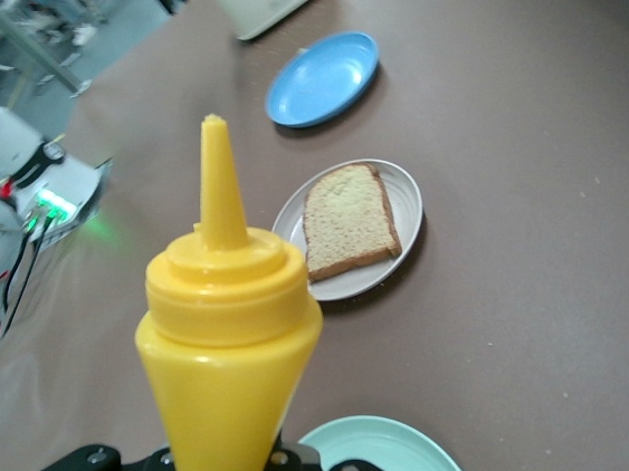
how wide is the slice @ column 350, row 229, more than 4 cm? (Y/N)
Y.
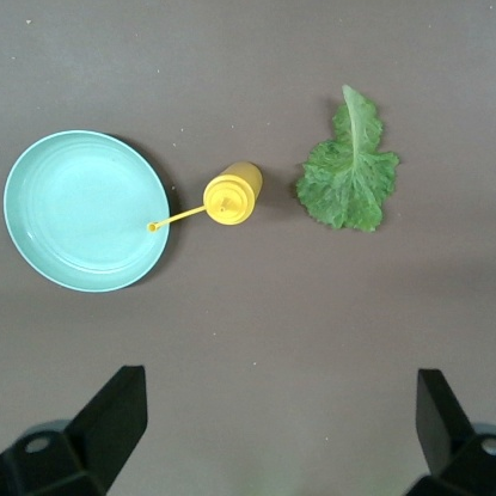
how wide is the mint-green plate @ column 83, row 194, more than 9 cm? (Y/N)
Y.
